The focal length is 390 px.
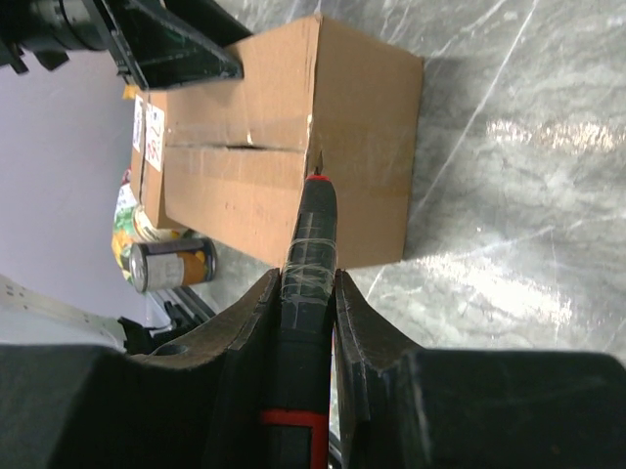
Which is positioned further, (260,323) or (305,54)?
(305,54)

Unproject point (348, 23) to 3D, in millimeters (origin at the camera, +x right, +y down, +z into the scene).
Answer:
(26, -190, 347)

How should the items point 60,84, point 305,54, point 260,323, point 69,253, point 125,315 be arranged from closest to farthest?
1. point 260,323
2. point 305,54
3. point 60,84
4. point 69,253
5. point 125,315

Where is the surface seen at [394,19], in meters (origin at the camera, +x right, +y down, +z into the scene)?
(0.060, -0.172, 0.307)

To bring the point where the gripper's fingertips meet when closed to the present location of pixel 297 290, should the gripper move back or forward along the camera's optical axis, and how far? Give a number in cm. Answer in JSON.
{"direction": "back", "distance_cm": 2.3}

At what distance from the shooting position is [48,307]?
0.48 m

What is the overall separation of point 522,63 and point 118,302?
0.91 m

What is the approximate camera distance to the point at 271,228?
267 millimetres

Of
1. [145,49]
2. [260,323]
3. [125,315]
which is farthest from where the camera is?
[125,315]

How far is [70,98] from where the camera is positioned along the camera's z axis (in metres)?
0.71

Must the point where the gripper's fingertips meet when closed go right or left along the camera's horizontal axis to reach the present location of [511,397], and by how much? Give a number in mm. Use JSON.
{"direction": "right", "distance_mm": 21}

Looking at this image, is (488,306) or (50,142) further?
(50,142)

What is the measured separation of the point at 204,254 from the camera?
588 millimetres

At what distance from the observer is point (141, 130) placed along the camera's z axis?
1.745ft

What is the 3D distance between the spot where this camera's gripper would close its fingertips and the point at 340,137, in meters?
0.13

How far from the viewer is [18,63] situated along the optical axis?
31.0 cm

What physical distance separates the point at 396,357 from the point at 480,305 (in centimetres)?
21.8

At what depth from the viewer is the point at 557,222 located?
225 millimetres

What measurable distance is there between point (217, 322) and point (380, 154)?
207mm

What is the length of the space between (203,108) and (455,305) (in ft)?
0.92

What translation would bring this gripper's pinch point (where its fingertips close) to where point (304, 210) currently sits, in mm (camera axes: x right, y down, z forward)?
(-1, -28, 12)

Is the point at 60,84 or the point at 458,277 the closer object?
the point at 458,277

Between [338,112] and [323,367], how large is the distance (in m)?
0.17

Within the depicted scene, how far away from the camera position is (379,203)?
28.2 cm

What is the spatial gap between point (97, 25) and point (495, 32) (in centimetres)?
28.5

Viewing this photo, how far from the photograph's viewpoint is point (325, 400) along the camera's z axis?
0.350 ft

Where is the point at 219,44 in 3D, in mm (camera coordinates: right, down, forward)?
(-88, -163, 332)
